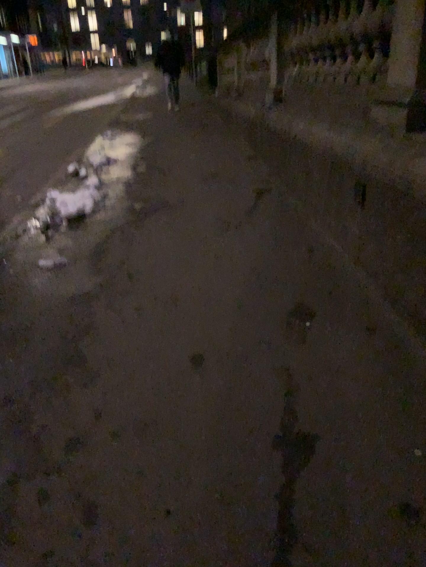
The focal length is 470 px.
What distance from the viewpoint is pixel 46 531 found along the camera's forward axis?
55.3 inches

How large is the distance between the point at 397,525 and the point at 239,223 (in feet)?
8.59

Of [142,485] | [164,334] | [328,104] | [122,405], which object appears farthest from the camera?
[328,104]

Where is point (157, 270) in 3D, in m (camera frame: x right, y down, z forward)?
(-0.34, -0.04, 2.90)

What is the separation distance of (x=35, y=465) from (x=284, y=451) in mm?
874

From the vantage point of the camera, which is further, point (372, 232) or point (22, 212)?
point (22, 212)

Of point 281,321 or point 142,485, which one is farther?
point 281,321

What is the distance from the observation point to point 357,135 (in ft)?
9.06

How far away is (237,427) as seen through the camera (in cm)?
174

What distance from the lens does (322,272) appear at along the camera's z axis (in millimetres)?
2799

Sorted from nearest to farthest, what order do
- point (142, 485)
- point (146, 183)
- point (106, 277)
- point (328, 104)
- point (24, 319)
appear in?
point (142, 485)
point (24, 319)
point (106, 277)
point (328, 104)
point (146, 183)

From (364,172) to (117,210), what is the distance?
7.09 feet

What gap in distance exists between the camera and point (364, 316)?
238 centimetres

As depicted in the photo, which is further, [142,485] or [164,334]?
[164,334]

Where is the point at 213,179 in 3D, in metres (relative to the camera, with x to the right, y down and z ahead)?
(0.01, -0.95, 4.55)

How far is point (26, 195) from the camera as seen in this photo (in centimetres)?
450

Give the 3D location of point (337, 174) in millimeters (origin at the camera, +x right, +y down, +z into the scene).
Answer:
(774, -633, 2908)

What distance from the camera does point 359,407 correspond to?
5.87ft

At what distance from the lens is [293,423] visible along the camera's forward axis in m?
1.74

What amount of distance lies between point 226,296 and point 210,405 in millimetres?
880

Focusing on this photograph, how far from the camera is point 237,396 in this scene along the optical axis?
1.90 metres

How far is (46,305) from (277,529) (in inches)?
73.5

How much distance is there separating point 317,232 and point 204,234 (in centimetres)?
82
